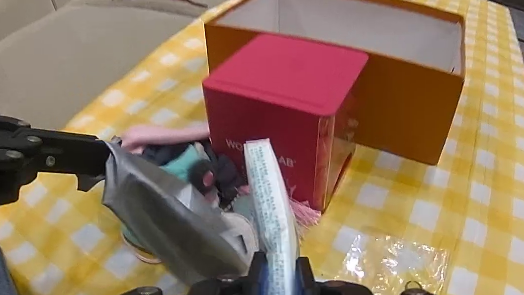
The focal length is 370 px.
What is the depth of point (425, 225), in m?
0.340
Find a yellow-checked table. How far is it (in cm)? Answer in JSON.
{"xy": [477, 199], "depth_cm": 36.2}
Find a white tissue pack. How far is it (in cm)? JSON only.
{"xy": [271, 199], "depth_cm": 14.9}
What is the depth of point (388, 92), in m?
0.362
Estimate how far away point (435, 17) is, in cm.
47.0
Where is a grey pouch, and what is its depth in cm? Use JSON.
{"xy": [169, 219], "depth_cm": 16.5}
